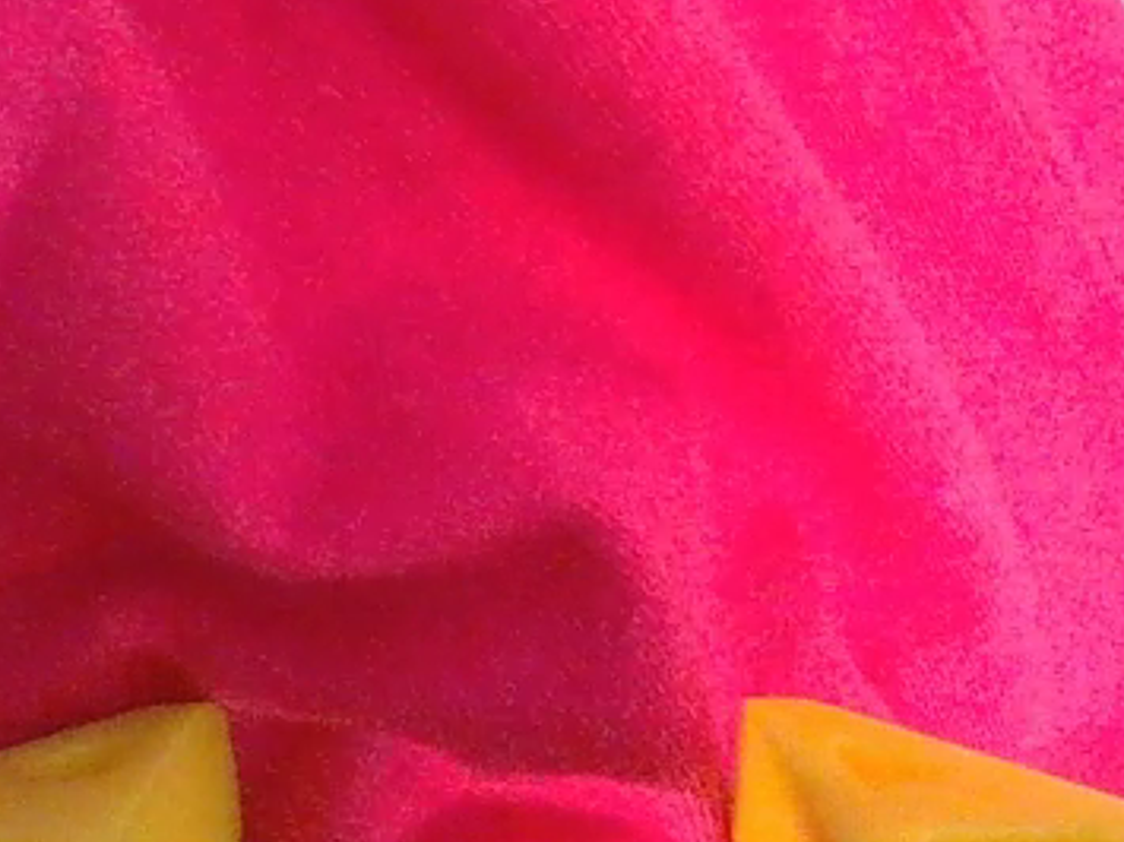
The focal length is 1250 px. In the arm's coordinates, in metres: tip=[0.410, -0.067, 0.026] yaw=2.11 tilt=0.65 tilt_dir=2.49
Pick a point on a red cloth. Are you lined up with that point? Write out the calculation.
Red cloth: at (384, 112)
Going straight down, the gripper lands at: (445, 744)
Gap right in the picture ~ 0.000 m
Gap up in the picture ~ 0.048 m
Picture right, in the arm's axes = (cos(yaw), sin(yaw)) = (cos(2.11), sin(2.11)) = (-0.513, 0.858)
Picture up, in the arm's axes = (-sin(yaw), cos(yaw)) = (-0.858, -0.513)
Move = gap right * picture right + gap up * picture up = 0.000 * (-0.513, 0.858) + 0.048 * (-0.858, -0.513) = (-0.041, -0.025) m
Target = tip + move = (0.410, -0.067) + (-0.041, -0.025) = (0.369, -0.092) m
Length of the move = sqrt((-0.041)**2 + (-0.025)**2) = 0.048 m
Lined up (within 0.02 m)? 0.048 >= 0.02, so no
